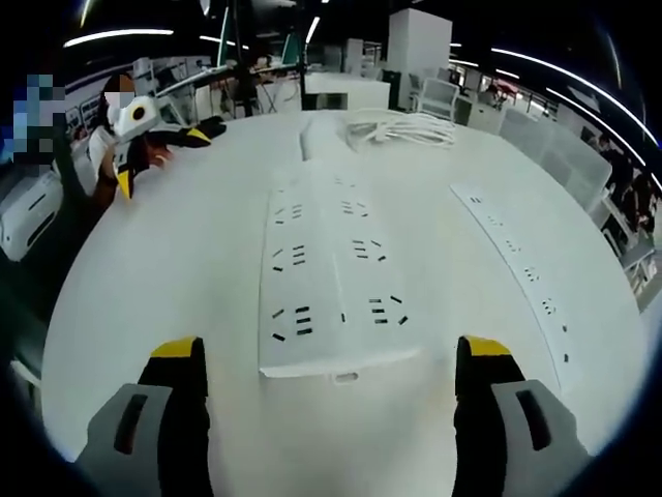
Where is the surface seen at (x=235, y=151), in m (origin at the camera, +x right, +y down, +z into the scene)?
(-0.174, -0.174, 0.342)

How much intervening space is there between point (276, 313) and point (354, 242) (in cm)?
6.5

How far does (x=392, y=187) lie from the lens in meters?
0.253

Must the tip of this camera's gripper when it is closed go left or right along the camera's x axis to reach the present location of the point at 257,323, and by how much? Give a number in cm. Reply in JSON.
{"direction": "left", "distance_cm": 6.3}

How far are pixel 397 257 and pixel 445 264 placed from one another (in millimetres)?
45

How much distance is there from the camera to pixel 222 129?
0.435m

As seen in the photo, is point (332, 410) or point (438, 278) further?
point (438, 278)

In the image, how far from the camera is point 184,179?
0.931 feet

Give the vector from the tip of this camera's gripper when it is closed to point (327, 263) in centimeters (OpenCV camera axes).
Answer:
(-1.4, -4.6, 0.1)

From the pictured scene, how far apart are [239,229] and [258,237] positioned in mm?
26

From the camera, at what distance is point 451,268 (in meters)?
0.171

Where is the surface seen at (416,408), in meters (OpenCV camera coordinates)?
(0.052, 0.098, 0.099)

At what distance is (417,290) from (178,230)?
0.818ft

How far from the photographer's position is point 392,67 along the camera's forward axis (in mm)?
3271

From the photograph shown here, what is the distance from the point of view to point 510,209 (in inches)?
9.48

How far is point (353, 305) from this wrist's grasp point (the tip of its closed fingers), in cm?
3.0

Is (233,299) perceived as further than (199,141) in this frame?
No

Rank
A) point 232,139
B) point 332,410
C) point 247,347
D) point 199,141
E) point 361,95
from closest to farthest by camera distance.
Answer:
point 332,410 → point 247,347 → point 199,141 → point 232,139 → point 361,95

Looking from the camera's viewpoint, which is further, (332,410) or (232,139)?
(232,139)

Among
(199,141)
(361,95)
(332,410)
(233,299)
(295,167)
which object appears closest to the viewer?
(332,410)

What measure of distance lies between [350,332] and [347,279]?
3.2cm

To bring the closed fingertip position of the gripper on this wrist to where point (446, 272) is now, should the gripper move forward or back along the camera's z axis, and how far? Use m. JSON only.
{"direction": "forward", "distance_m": 0.041}

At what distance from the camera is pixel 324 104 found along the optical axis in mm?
1923

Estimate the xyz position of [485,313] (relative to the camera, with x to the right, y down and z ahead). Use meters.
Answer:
(0.125, 0.053, 0.140)

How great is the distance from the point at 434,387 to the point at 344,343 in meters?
0.074

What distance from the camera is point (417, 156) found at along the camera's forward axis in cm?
32.8

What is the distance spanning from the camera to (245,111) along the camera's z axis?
79.5 cm
